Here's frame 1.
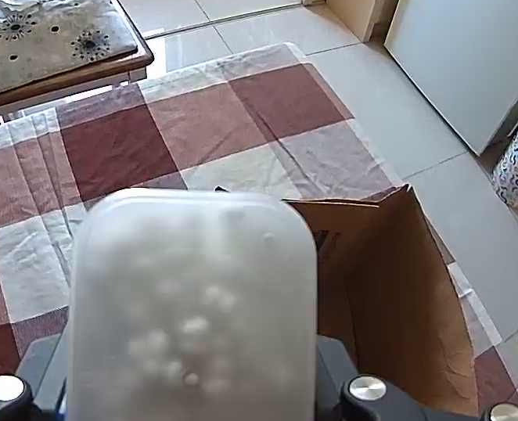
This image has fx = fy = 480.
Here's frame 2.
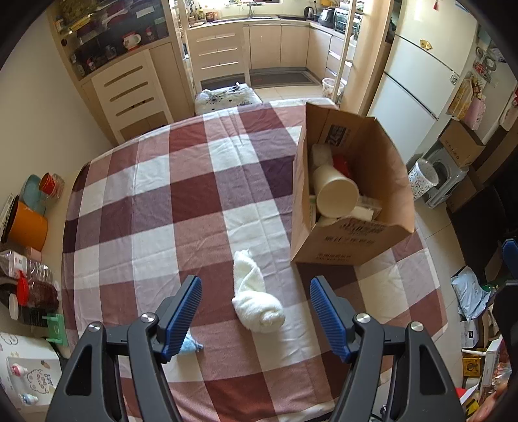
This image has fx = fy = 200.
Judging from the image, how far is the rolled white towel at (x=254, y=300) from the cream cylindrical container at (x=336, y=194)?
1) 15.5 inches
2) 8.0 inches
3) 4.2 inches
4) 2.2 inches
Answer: 2
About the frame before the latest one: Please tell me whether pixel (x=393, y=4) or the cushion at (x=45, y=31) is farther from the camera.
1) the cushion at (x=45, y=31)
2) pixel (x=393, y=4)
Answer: 2
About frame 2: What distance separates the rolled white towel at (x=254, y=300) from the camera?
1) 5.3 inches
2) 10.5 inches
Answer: 2
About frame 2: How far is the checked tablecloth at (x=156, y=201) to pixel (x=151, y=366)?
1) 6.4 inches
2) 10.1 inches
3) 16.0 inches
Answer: 3
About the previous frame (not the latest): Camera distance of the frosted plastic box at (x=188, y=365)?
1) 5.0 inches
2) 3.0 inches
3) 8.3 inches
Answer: 2
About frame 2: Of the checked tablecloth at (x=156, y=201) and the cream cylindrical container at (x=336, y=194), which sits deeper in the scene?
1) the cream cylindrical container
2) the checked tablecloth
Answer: 2
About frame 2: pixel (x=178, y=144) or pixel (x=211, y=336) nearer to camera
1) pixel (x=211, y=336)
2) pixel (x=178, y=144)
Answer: 1
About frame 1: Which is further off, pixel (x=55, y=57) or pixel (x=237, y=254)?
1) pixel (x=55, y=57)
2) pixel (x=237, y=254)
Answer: 1
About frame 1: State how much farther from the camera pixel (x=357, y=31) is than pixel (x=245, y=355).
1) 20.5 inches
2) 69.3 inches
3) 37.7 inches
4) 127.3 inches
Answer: 2
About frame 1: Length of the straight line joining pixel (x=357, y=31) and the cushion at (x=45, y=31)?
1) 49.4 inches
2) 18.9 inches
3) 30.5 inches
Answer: 1
